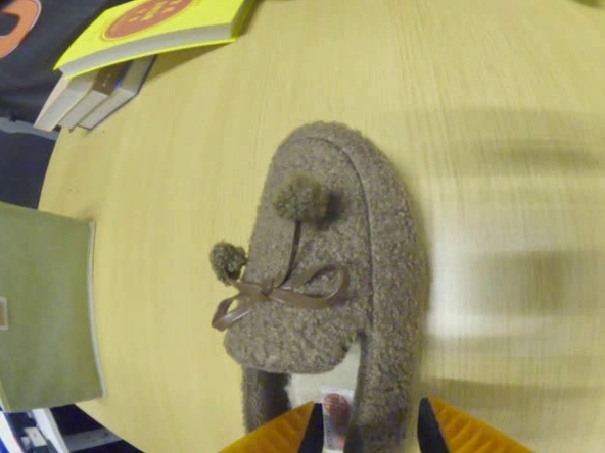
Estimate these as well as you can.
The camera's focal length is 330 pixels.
The range from the camera to the table at 570,206 is 14.1 cm.
The range from the camera to the shoe at 324,308 is 13.0 cm.
The range from the camera to pixel 445,378 is 15.0 cm.
The range from the camera to pixel 168,172 is 32.8 cm.
The range from the camera to pixel 216,368 is 23.5 cm.
The range from the camera to pixel 249,193 is 25.7 cm.
